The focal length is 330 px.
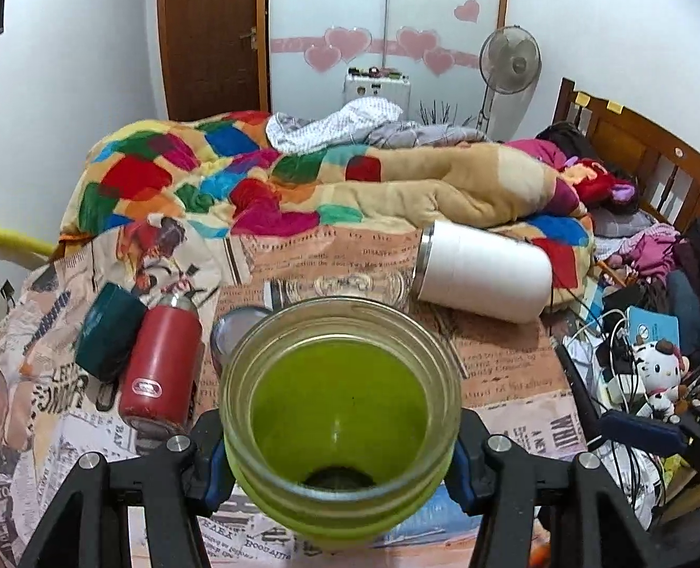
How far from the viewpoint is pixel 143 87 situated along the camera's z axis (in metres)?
1.805

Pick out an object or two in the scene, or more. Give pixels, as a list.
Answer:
- green cup (339, 417)

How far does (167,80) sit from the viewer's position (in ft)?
6.519

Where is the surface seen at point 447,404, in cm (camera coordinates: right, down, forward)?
(2.4, 3.0, 7.4)

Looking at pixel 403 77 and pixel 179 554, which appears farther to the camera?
pixel 403 77

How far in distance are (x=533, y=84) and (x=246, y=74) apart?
6.810 feet

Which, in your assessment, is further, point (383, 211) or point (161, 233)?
point (383, 211)

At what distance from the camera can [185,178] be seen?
26.73 inches

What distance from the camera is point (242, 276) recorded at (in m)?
0.494

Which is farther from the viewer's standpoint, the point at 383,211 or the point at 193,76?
the point at 193,76

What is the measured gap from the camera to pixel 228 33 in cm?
183.3

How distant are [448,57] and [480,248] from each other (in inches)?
81.08

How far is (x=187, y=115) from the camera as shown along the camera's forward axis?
7.373 feet

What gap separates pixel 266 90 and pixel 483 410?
6.733 feet

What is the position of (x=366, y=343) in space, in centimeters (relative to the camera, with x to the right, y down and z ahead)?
(0.4, 1.6, 8.6)

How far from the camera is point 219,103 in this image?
7.353ft

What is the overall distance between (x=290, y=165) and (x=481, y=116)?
4.902 feet

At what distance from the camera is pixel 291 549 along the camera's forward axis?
170mm
